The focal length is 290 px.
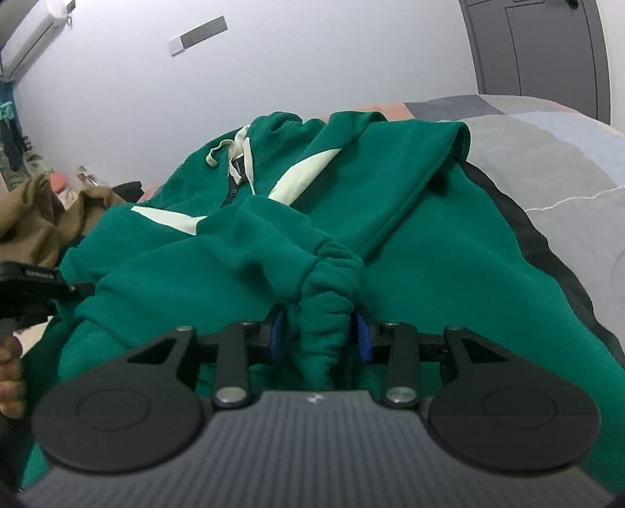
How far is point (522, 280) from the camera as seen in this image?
0.127 m

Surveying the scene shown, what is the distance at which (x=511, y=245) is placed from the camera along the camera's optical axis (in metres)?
0.156

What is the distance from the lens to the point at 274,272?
0.128m

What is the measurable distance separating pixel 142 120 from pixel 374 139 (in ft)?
5.327

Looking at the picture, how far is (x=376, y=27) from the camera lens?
1.145 m

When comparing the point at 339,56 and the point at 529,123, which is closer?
the point at 529,123

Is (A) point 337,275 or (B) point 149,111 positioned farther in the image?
(B) point 149,111

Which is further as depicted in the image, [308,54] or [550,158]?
[308,54]

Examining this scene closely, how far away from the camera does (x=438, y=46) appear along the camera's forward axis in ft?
3.873

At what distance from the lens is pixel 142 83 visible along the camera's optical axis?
48.47 inches

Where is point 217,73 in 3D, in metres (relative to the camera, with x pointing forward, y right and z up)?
(1.261, -0.517, 0.876)

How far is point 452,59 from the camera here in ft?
3.985

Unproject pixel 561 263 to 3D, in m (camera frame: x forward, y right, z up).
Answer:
(0.133, 0.153, -0.014)

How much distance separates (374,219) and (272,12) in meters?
1.455

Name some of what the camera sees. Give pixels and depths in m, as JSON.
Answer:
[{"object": "ribbed green sleeve cuff", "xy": [328, 289], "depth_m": 0.119}]

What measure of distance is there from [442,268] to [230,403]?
14.6 centimetres

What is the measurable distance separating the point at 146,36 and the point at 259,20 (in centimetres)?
65.2

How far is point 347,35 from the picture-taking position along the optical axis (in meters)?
1.176
